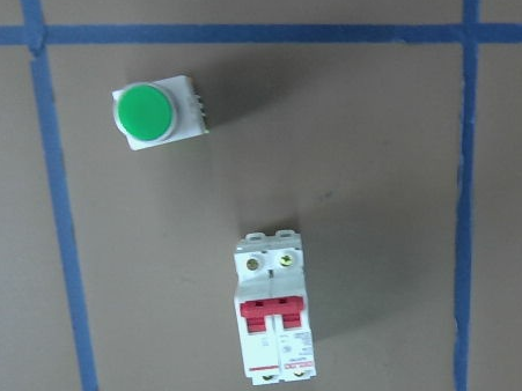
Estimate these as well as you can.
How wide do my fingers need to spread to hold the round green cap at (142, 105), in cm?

2.5

